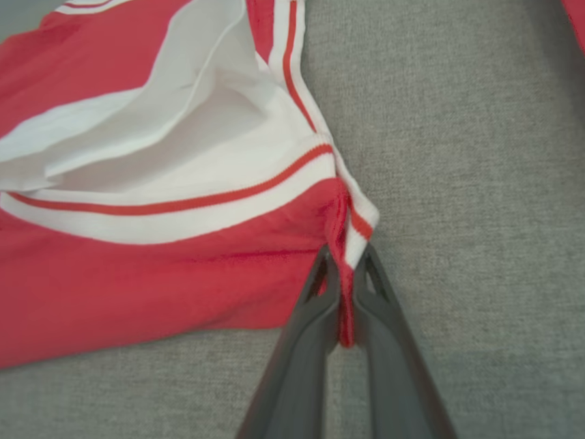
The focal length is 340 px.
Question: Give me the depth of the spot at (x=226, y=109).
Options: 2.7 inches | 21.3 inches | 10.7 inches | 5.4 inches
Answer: 5.4 inches

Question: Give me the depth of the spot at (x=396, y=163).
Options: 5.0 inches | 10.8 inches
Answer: 5.0 inches

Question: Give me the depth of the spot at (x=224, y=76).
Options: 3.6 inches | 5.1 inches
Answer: 5.1 inches

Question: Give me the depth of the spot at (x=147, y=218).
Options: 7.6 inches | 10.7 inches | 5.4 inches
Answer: 5.4 inches

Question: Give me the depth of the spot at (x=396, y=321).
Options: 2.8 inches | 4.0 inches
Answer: 2.8 inches

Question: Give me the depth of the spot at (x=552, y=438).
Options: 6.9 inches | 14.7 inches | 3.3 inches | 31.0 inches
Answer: 3.3 inches

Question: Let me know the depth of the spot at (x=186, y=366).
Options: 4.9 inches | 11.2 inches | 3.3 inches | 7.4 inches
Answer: 4.9 inches

